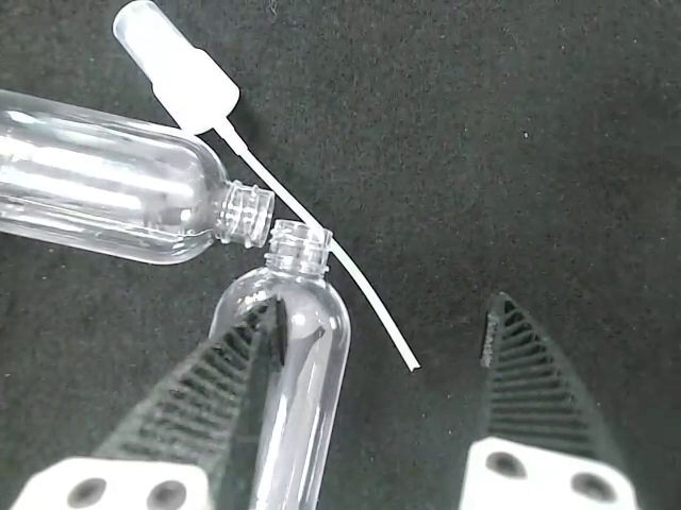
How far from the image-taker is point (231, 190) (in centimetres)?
14.8

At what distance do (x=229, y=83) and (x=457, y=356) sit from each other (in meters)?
0.125

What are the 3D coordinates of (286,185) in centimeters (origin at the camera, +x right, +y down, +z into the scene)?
(-1.7, -2.4, 17.9)

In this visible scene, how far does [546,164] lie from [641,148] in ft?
0.121

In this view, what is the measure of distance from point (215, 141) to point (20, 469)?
0.432 feet

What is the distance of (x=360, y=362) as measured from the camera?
0.566 ft

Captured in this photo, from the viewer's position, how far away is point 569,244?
18.0cm

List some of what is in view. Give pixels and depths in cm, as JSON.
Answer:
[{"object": "uncapped bottle", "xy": [310, 312], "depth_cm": 13.8}, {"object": "worktop", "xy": [532, 128], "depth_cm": 18.5}]

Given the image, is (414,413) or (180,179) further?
(414,413)

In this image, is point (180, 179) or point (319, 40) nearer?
point (180, 179)

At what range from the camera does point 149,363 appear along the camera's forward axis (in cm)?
16.9

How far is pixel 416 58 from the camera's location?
0.187m

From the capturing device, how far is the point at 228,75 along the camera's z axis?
0.184 m

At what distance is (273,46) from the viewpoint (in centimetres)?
18.5

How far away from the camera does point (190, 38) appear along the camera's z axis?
0.184 m

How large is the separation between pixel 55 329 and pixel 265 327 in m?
0.098

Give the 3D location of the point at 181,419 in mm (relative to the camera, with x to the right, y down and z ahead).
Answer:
(-27, 31, 87)
